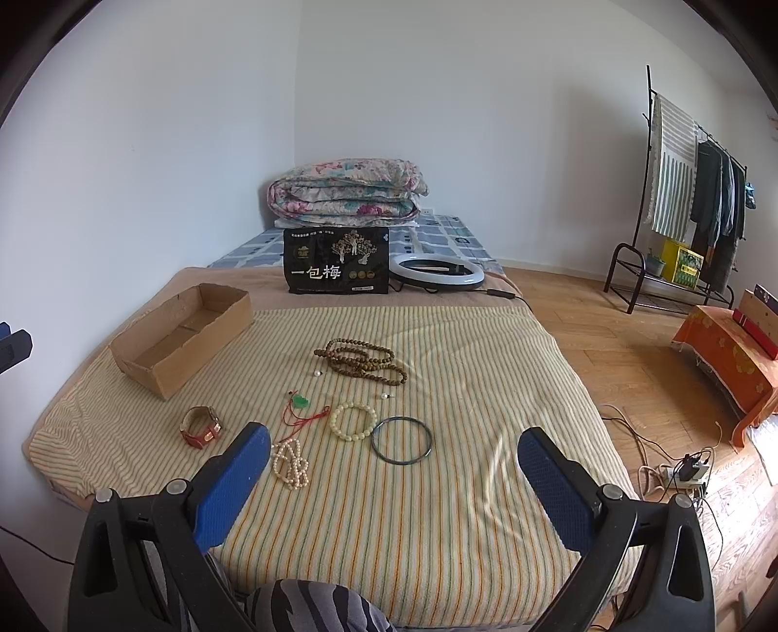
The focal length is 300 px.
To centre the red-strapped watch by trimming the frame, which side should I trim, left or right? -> Right
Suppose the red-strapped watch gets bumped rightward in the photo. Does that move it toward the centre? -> Yes
